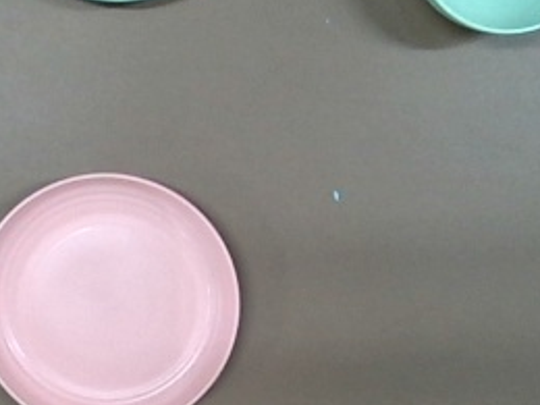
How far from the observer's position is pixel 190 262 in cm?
60.9

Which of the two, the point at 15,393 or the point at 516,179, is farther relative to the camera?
the point at 516,179

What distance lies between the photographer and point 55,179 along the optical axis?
59.5 centimetres

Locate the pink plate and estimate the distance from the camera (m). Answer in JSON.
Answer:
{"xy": [109, 302], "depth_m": 0.604}

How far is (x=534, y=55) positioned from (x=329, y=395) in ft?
0.96

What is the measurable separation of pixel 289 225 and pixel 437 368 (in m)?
0.16

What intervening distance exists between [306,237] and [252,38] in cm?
15.2

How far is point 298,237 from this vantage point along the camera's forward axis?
2.057 ft

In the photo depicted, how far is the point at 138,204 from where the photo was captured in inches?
23.61

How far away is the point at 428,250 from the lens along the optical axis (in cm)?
64.3

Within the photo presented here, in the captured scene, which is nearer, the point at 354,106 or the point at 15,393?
the point at 15,393

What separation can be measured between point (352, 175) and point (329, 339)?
126 mm

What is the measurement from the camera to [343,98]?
62.5 centimetres

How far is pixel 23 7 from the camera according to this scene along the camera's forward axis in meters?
0.58

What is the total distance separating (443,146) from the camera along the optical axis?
2.099ft

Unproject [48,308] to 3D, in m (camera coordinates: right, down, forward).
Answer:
(-0.168, 0.080, 0.596)

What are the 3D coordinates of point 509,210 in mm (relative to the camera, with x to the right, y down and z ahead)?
(177, 9, 651)
